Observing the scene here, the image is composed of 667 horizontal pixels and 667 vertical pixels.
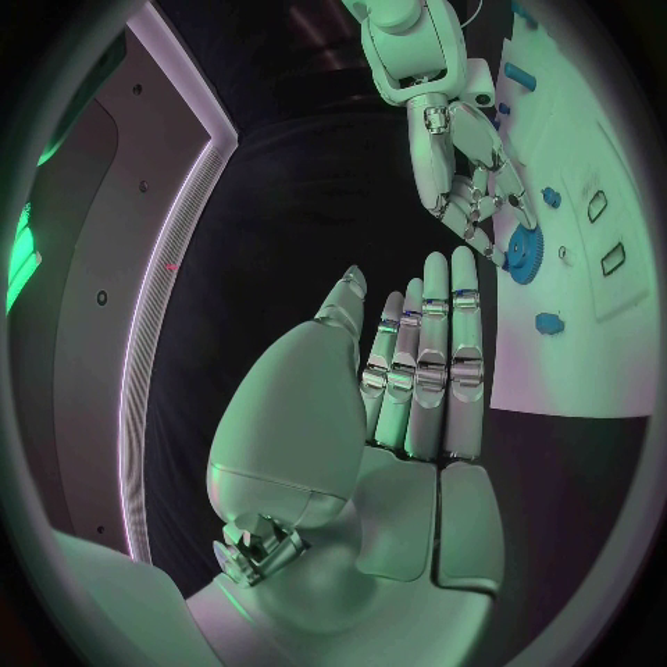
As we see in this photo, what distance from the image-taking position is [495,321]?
8.47 inches

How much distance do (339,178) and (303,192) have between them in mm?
182

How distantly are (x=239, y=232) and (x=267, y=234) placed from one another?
197 millimetres

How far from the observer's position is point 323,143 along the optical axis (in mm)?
865

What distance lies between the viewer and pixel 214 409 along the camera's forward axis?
678 millimetres

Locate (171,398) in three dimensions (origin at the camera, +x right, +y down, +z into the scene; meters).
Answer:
(-0.875, 0.274, 0.746)

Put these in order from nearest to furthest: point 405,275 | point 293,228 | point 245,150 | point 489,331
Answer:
point 489,331, point 405,275, point 293,228, point 245,150

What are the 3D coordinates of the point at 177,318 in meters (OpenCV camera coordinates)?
(-0.915, -0.068, 0.849)

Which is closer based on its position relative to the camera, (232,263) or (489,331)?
(489,331)

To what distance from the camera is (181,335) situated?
0.810 meters

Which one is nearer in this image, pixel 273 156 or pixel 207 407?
pixel 207 407

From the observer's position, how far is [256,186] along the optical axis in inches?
36.27

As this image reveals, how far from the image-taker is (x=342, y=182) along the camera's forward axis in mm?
763

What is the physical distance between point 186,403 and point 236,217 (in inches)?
32.74

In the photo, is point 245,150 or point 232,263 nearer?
point 232,263

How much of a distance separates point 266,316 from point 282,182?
61.7cm

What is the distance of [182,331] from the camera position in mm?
813

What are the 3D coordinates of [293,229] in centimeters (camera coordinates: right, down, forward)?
(-18.9, -36.6, 77.0)

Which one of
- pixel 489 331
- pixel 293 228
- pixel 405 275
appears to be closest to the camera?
pixel 489 331

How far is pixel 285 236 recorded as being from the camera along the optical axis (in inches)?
30.41

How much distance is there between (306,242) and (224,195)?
2.645 feet

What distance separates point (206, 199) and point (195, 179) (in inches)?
5.83

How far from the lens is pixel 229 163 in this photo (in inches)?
43.93
